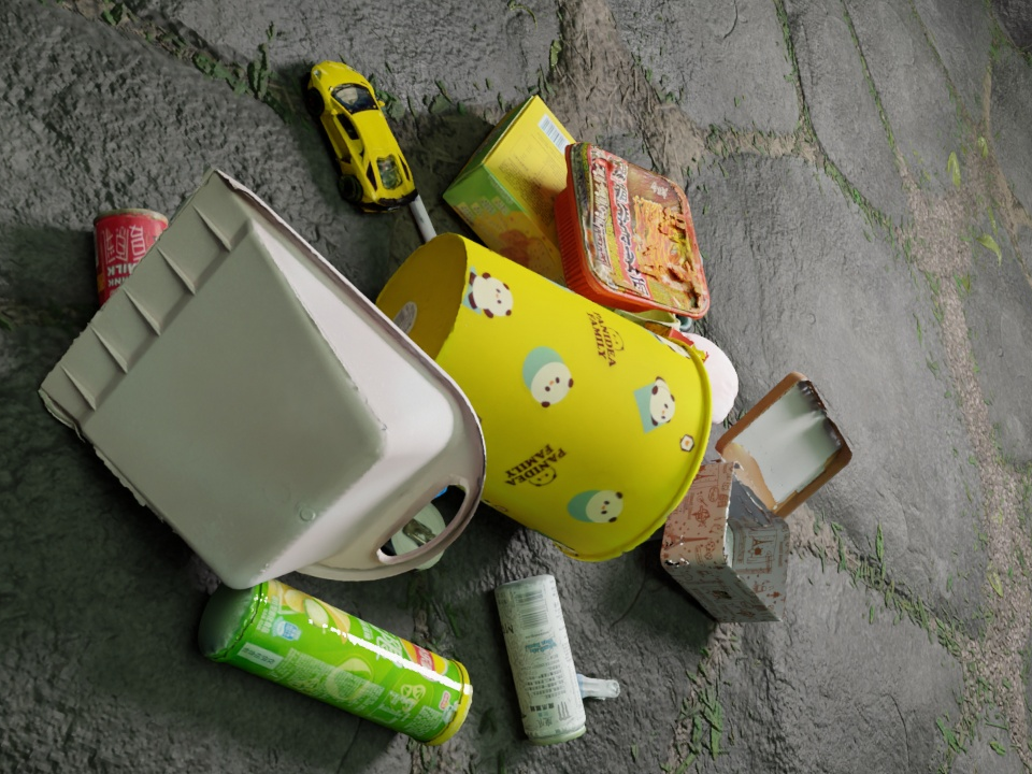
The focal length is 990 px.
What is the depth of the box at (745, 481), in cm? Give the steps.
Opposite edges: (805, 376), (705, 609)
Real span ≈ 29.2 cm
Apparent span = √((805 − 705)² + (609 − 376)²) = 254 px
Distance from the camera = focal length × real span / apparent span = 990 × 29.2 / 254 = 113.8 cm
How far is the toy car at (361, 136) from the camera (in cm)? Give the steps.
Opposite edges: (327, 60), (386, 211)
Real span ≈ 15.2 cm
Apparent span = √((386 − 327)² + (211 − 60)²) = 162 px
Distance from the camera = focal length × real span / apparent span = 990 × 15.2 / 162 = 92.9 cm
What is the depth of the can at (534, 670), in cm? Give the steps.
Opposite edges: (523, 579), (558, 742)
Real span ≈ 15.5 cm
Apparent span = √((558 − 523)² + (742 − 579)²) = 167 px
Distance from the camera = focal length × real span / apparent span = 990 × 15.5 / 167 = 91.9 cm
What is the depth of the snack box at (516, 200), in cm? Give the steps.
Opposite edges: (538, 95), (539, 274)
Real span ≈ 19.2 cm
Apparent span = √((539 − 538)² + (274 − 95)²) = 179 px
Distance from the camera = focal length × real span / apparent span = 990 × 19.2 / 179 = 106.2 cm
